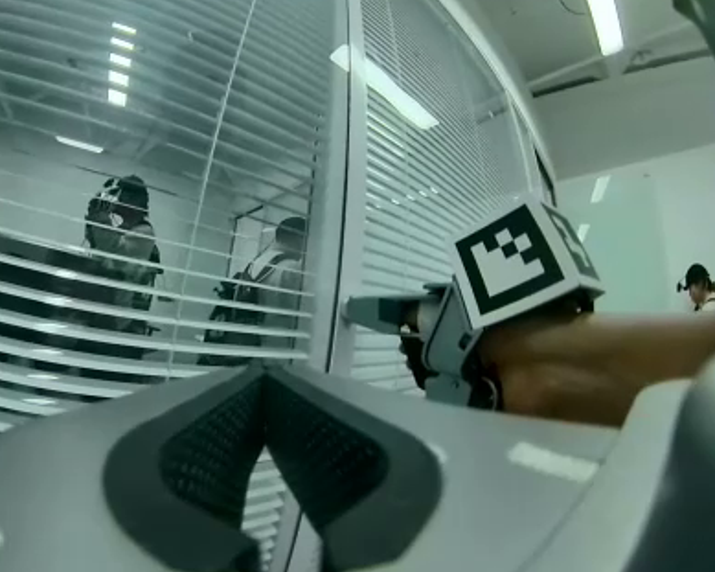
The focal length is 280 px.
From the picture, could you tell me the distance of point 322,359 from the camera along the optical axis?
1.031 feet

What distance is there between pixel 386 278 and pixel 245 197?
23.5cm

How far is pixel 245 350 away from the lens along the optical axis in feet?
0.836

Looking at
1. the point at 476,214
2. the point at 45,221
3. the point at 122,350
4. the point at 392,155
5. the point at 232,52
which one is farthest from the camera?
the point at 476,214

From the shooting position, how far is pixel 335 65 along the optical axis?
0.351m

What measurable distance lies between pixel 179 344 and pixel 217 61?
30.5 centimetres

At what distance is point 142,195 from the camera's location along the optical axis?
177 mm

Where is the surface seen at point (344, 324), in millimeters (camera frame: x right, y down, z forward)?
(-14, 44, 321)

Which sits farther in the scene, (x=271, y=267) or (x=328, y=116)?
(x=328, y=116)

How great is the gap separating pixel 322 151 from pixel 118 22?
0.930 ft

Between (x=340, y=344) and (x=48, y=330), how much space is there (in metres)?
0.279

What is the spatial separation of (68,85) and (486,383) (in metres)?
0.409

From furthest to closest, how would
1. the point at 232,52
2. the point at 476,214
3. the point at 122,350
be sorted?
the point at 476,214
the point at 232,52
the point at 122,350

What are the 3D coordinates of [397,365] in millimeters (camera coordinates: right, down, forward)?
(62, 118, 433)

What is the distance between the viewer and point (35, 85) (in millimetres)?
87

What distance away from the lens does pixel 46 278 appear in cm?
12.4

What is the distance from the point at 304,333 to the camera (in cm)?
30.7

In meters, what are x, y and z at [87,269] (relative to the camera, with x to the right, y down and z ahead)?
(-0.202, -0.004, 0.147)

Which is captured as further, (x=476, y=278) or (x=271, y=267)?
(x=271, y=267)

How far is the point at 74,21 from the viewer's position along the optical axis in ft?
0.308

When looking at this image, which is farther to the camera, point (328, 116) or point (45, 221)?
point (328, 116)

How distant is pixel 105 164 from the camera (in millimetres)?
149

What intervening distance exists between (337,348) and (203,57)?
36.0 centimetres
